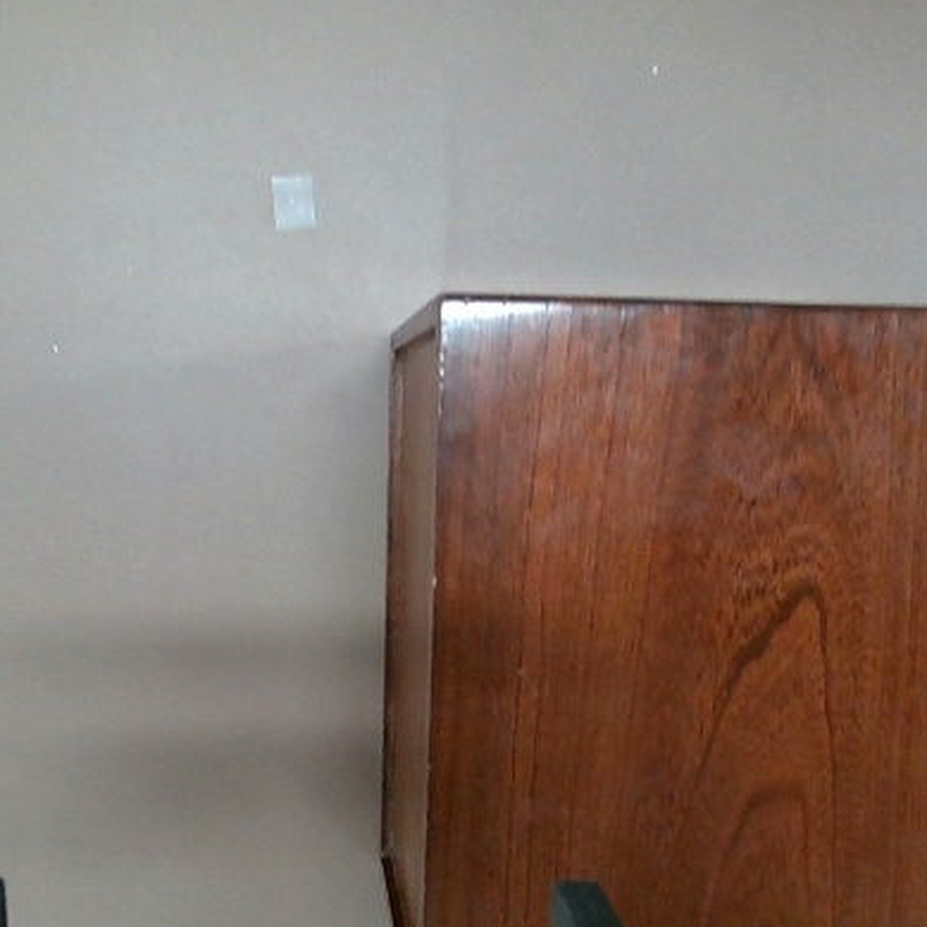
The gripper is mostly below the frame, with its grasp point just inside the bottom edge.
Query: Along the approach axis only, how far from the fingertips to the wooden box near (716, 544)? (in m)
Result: 0.217 m
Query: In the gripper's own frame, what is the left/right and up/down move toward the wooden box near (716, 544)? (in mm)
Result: 164 mm right, then 47 mm up
